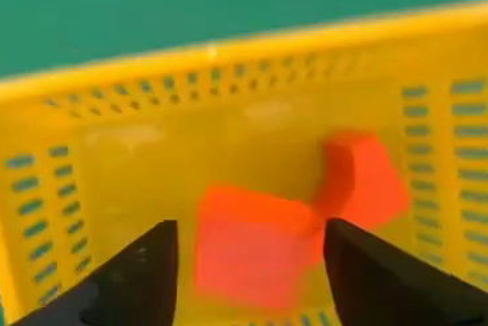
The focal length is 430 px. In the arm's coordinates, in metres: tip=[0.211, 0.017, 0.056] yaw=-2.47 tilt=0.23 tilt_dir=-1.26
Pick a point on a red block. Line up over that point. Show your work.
Red block: at (253, 244)
Where the gripper would land: (235, 216)
Error right in the image ≈ 0.006 m
Error up in the image ≈ -0.009 m
Image right, in the arm's axes = (cos(yaw), sin(yaw)) = (cos(-2.47), sin(-2.47)) = (-0.783, -0.622)
Image up, in the arm's axes = (-sin(yaw), cos(yaw)) = (0.622, -0.783)
Move = error right * image right + error up * image up = 0.006 * (-0.783, -0.622) + (-0.009) * (0.622, -0.783) = (-0.010, 0.003) m
Target = tip + move = (0.211, 0.017) + (-0.010, 0.003) = (0.201, 0.020) m
Distance to move = sqrt((-0.010)^2 + 0.003^2) = 0.010 m
Lined up before moving (within 0.02 m)? 0.010 < 0.02, so yes
